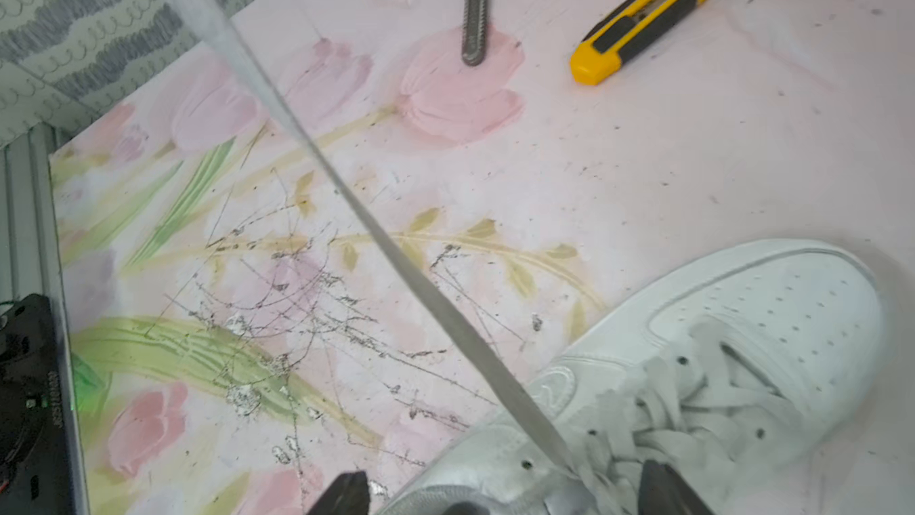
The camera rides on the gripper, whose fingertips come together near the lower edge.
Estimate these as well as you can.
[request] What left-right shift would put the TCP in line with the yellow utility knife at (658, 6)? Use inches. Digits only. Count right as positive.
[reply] 4.3
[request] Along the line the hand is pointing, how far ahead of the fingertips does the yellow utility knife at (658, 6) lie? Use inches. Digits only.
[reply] 11.5
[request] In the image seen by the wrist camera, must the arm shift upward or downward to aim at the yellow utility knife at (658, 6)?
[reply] up
